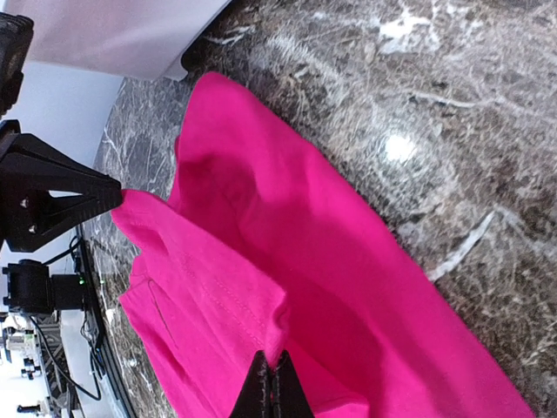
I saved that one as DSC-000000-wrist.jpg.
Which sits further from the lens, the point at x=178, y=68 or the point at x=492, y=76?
The point at x=178, y=68 is farther.
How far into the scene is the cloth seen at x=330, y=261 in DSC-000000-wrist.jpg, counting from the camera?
13.0 cm from the camera.
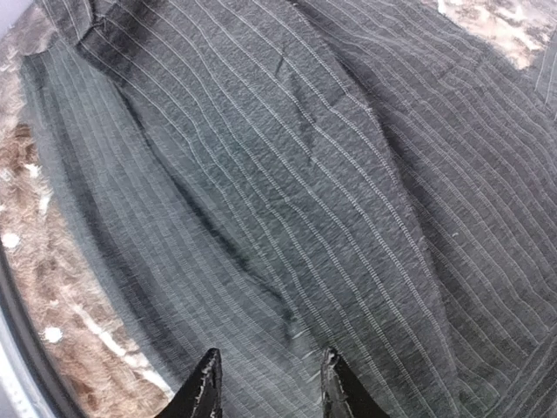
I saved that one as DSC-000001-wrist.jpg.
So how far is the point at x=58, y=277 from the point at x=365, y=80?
Approximately 28.8 cm.
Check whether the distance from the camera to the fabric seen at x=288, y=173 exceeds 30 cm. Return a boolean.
False
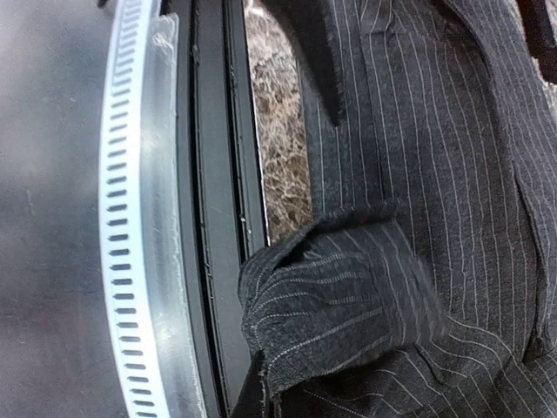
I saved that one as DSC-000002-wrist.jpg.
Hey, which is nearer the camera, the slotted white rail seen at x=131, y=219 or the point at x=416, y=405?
The point at x=416, y=405 is closer.
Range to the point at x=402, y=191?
18.4 cm, roughly.
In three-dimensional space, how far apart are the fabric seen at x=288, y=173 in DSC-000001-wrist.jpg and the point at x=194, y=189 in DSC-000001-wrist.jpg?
approx 5.9 cm
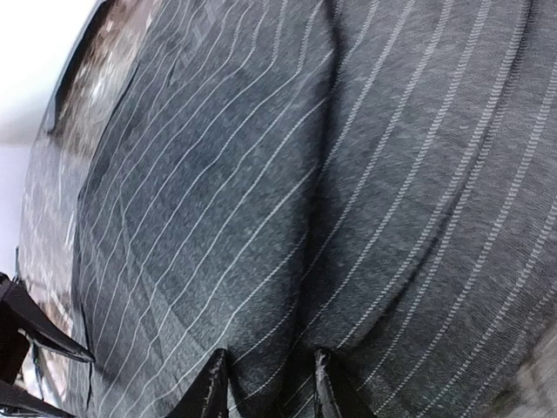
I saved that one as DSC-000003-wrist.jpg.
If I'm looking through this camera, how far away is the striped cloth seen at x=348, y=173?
Its depth is about 9.4 cm.
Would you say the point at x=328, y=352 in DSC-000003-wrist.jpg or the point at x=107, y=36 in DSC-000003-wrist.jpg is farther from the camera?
The point at x=107, y=36 in DSC-000003-wrist.jpg, I'd say.
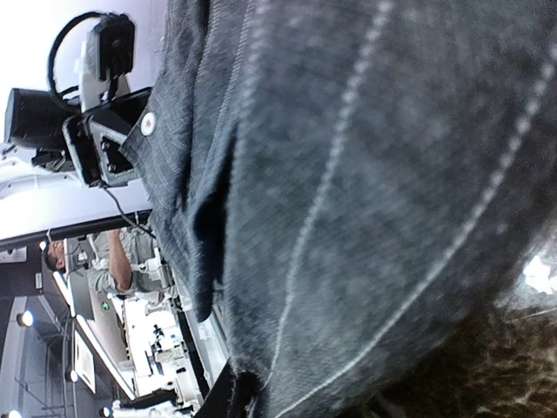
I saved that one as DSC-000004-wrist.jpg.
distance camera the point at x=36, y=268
Looks like 79.3 cm.
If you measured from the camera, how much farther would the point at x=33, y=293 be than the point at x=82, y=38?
Approximately 23.2 cm.
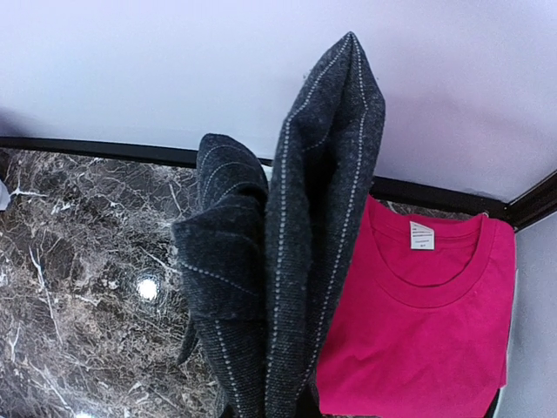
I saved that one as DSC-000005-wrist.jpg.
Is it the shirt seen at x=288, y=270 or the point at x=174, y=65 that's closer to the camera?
The shirt seen at x=288, y=270 is nearer.
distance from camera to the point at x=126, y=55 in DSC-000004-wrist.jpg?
It's roughly 20.8 cm from the lens.
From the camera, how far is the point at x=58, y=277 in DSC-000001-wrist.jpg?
20.7 cm or so.
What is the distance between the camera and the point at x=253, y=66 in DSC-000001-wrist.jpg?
It's about 18.4 cm away.
